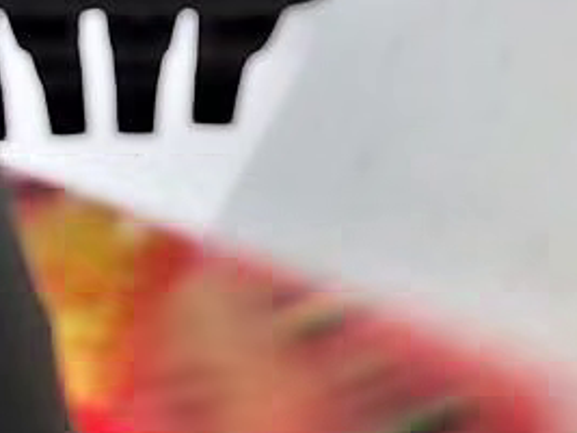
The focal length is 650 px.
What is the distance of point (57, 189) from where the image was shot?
0.16 m

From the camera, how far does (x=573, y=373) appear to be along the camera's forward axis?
244mm

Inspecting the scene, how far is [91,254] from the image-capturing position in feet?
0.48

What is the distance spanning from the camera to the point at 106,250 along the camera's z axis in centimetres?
14.8

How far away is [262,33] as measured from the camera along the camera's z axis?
0.475 feet
